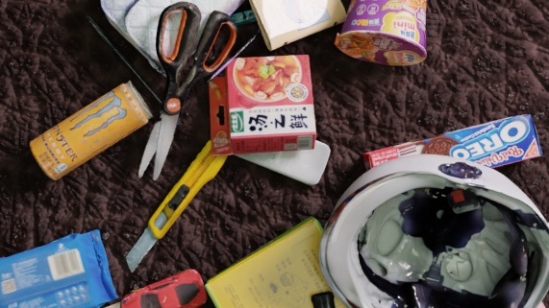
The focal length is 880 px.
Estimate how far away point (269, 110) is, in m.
1.053
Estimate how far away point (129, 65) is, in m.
1.105
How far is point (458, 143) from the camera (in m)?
1.054
